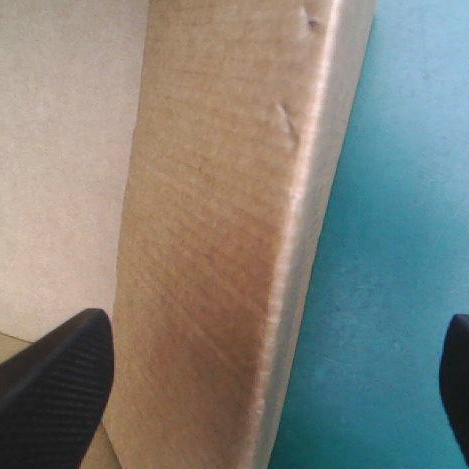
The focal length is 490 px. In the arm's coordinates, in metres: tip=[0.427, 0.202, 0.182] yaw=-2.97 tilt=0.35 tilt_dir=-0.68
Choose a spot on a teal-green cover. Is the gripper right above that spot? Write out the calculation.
Teal-green cover: pixel (461, 209)
Spot straight below the gripper: (278, 346)
Gap right in the image ≈ 0.054 m
Gap up in the image ≈ 0.028 m
Image right, in the arm's axes = (cos(yaw), sin(yaw)) = (cos(-2.97), sin(-2.97)) = (-0.985, -0.171)
Image up, in the arm's axes = (-sin(yaw), cos(yaw)) = (0.171, -0.985)
Move = gap right × image right + gap up × image up = 0.054 × (-0.985, -0.171) + 0.028 × (0.171, -0.985) = (-0.048, -0.037) m
Target = tip + move = (0.427, 0.202) + (-0.048, -0.037) = (0.379, 0.165) m
Distance to move = √((-0.048)² + (-0.037)²) = 0.061 m
Lined up (within 0.02 m)? 0.061 ≥ 0.02, so no
